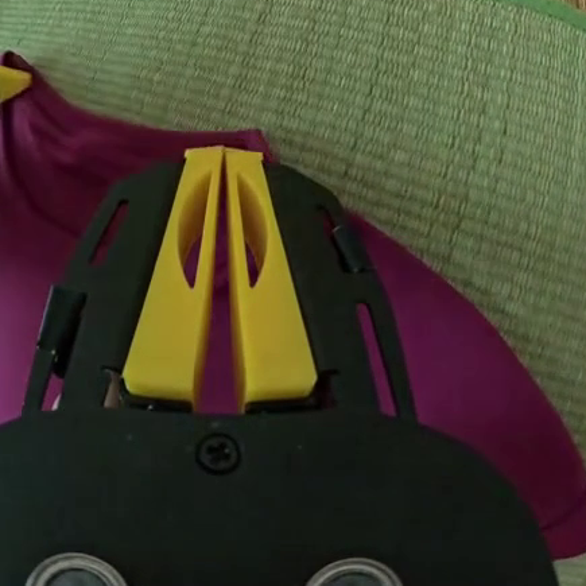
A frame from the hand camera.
Is it more than 10cm from the camera to point 491,330? Write 1 for yes and 0 for no.
Answer: 1
Find the depth of point 430,318. (in centimeters)
Answer: Approx. 16.1cm
How far away does point 388,135 sit from the point where this was shot (centimeters)?
Answer: Approx. 16.4cm
So which is further, point 441,49 or point 43,284?
Answer: Point 43,284
Depth to point 419,53, please. (in centimeters)
Answer: Approx. 15.8cm
